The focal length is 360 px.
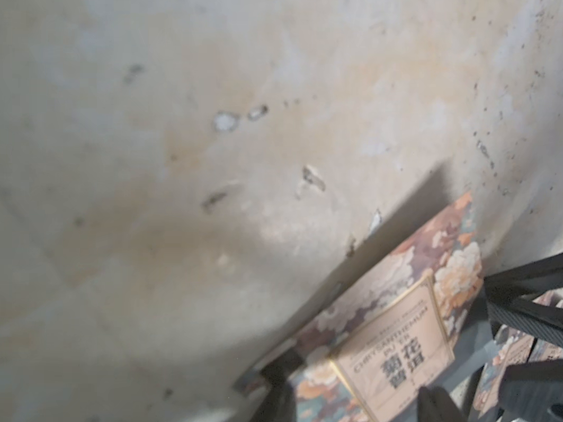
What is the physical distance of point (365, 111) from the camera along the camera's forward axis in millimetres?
76

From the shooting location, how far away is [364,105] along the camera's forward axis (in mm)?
76

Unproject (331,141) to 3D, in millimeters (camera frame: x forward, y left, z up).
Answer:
(75, -11, 14)

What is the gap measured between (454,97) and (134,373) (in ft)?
0.308

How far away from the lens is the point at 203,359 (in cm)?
7.9

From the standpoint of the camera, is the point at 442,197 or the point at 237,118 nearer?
the point at 237,118

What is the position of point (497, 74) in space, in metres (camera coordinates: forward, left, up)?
(0.095, -0.065, 0.038)

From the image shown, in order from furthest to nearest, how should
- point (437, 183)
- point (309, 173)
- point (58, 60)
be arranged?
1. point (437, 183)
2. point (309, 173)
3. point (58, 60)

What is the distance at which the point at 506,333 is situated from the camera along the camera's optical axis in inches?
6.29

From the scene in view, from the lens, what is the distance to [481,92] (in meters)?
0.094

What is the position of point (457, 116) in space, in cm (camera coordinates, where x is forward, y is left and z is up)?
(9.2, -5.0, 2.5)

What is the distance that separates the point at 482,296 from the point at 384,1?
0.111m

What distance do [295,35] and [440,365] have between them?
11.9 cm

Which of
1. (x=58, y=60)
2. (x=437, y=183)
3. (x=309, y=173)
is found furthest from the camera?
(x=437, y=183)

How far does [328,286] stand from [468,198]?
0.053 metres

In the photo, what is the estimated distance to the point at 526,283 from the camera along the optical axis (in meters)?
0.123

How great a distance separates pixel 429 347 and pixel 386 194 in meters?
0.061

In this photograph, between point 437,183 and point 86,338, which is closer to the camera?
point 86,338

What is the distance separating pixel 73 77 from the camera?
52 millimetres

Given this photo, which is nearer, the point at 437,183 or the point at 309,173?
the point at 309,173

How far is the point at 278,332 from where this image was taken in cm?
8.7

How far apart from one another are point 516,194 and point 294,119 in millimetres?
107

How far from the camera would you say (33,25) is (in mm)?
48
